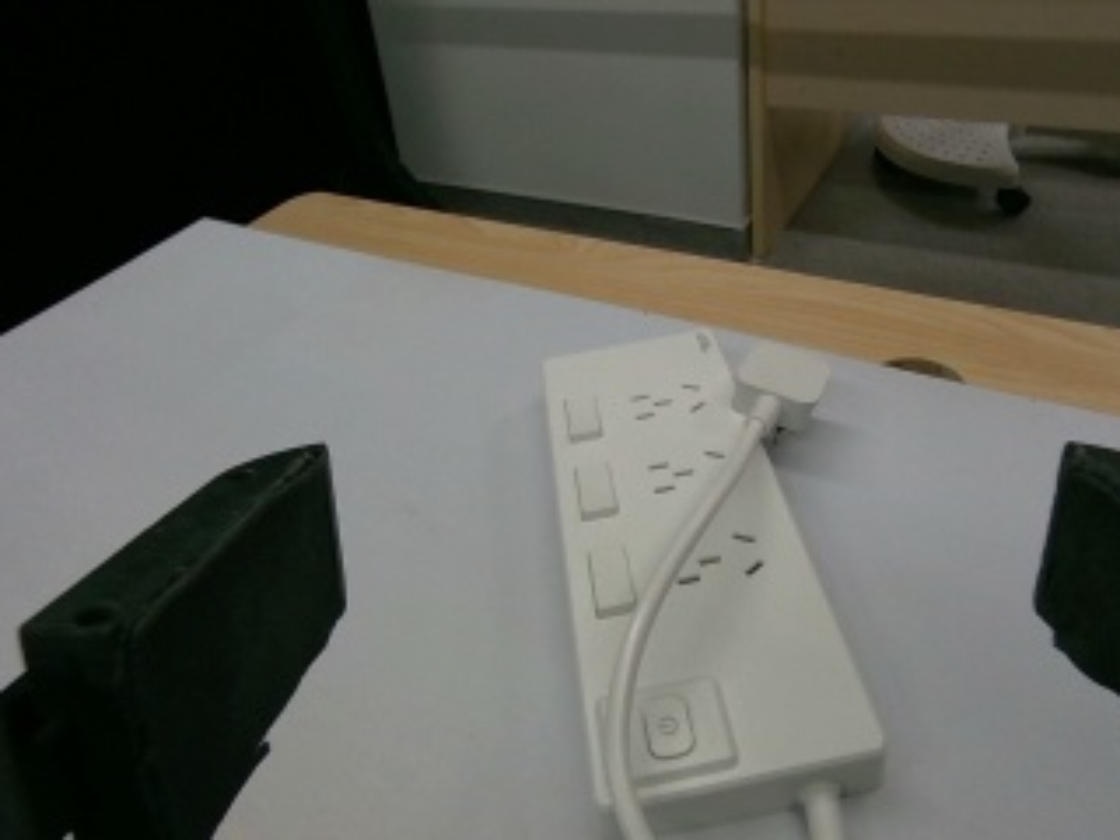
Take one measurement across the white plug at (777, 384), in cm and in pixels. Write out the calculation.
Physical span ≈ 3.3 cm
Edge pixels: (741, 370), (816, 399)
Span in the image = √((816 - 741)² + (399 - 370)²) = 80 px
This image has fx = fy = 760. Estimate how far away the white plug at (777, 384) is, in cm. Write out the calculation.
Depth = focal length · physical span / span in the image = 760 · 3.3 / 80 = 31.4 cm
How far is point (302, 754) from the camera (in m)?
0.260
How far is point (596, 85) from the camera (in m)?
1.554
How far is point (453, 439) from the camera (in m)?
0.373
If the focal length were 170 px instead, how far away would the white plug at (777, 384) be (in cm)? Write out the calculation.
Depth = focal length · physical span / span in the image = 170 · 3.3 / 80 = 7.0 cm
